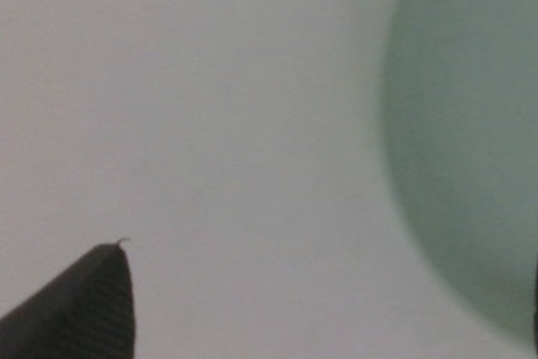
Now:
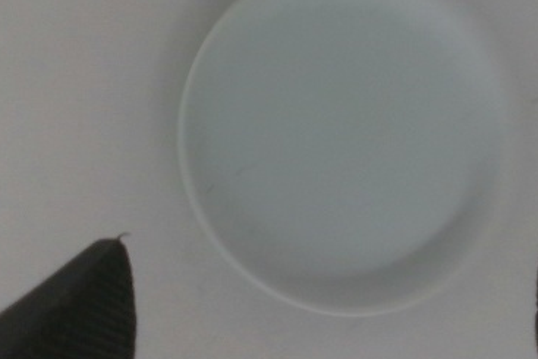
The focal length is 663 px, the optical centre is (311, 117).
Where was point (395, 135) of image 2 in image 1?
out of view
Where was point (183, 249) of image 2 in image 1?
[334, 199]
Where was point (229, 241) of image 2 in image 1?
[403, 209]
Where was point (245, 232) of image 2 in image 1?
[430, 204]
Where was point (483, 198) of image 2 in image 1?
out of view
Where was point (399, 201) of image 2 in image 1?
out of view
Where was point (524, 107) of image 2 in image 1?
out of view
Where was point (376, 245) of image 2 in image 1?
out of view
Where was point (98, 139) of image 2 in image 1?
out of view
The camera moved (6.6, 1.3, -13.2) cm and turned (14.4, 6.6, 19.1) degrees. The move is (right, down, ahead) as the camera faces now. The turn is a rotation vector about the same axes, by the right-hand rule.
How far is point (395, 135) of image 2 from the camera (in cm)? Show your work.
Match in image 1: out of view, so can't triangulate
Estimated depth ≈ 37.8 cm
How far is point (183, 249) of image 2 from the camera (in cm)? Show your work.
Match in image 1: (334, 199)
Lens distortion: small
With the camera's turn undone = (334, 199) rotated by (-14.4, -6.6, -19.1) degrees = (314, 374)
Disparity in x = 314 - 183 = 131 px
Pixels from centre = 314 - 311 = 3 px
Depth = (focal length * move right - pixels from centre * move ahead) / disparity = (663 * 6.6 - 3 * (-13.2)) / 131 = (4375.8 - (-39.6)) / 131 = 4415.4 / 131 = 33.7 cm
